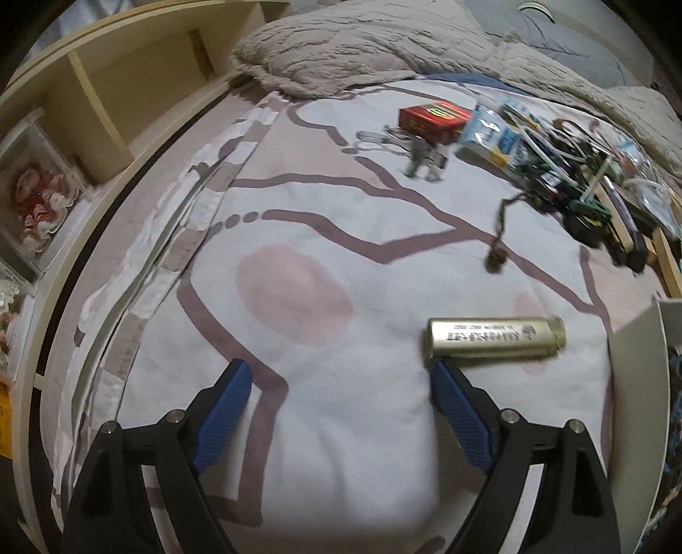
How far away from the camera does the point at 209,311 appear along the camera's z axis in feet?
0.411

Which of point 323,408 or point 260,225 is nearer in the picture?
point 323,408

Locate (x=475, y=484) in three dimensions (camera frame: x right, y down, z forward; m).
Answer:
(0.058, 0.081, 0.077)

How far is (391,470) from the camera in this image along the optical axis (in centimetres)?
8.6

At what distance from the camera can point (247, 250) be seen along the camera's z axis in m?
0.146

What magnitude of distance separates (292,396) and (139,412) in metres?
0.083

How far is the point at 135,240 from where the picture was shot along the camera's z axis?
15.3 cm

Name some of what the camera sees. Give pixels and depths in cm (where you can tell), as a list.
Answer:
- blanket [362,51]
- white box [635,354]
- bedsheet [350,460]: 9.0 cm
- wooden shelf [128,98]

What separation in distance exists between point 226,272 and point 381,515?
0.469ft

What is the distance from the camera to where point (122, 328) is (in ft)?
0.369

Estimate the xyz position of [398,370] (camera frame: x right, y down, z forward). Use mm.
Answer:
(26, 34, 109)

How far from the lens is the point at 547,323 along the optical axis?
0.344 feet

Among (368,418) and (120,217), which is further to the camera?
(120,217)

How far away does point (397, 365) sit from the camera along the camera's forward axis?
0.362ft

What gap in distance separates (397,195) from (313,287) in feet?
0.291

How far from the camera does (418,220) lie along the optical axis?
0.153 meters

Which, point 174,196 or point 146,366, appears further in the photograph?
point 174,196

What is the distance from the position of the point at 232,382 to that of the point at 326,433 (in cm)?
4.3
